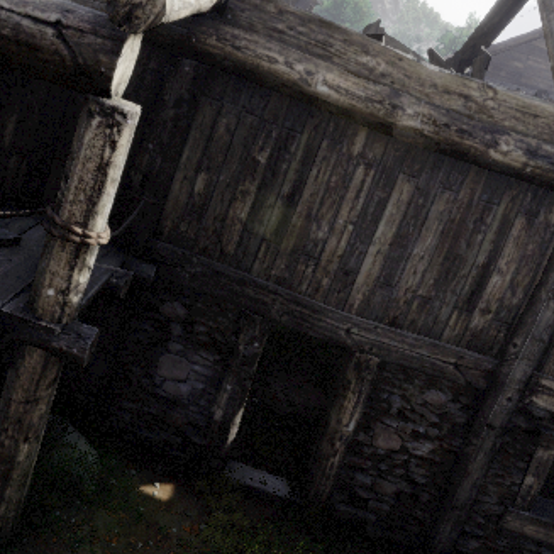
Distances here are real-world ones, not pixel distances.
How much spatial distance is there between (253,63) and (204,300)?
107 inches

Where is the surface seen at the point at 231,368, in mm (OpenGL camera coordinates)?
(-590, -1140, -6659)

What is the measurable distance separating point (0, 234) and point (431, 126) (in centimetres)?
460

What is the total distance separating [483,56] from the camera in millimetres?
9596

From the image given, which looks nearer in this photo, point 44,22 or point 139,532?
point 44,22

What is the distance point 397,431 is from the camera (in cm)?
691

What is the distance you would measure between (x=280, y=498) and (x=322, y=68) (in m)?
5.34

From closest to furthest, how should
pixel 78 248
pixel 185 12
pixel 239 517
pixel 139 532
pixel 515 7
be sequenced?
pixel 78 248 < pixel 185 12 < pixel 139 532 < pixel 239 517 < pixel 515 7

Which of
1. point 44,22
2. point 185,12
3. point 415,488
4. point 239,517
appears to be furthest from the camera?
point 415,488

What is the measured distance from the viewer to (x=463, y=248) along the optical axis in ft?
21.1

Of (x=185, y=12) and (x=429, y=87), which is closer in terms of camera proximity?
(x=185, y=12)

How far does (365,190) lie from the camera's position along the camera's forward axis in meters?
6.30

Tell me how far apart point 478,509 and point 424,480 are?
82cm

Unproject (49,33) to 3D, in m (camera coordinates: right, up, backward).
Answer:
(-1.59, 1.69, -3.70)

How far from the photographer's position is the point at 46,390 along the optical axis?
4449 millimetres

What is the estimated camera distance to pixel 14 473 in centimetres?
457

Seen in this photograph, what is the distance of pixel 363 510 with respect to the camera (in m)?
7.22

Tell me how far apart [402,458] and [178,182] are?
4.44 m

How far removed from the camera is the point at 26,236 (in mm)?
5458

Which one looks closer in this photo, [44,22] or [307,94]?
[44,22]

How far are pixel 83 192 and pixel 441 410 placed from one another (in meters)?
5.06

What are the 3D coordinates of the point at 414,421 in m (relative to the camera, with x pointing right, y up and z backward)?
(1.69, -1.81, -6.88)

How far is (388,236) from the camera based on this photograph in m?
6.41
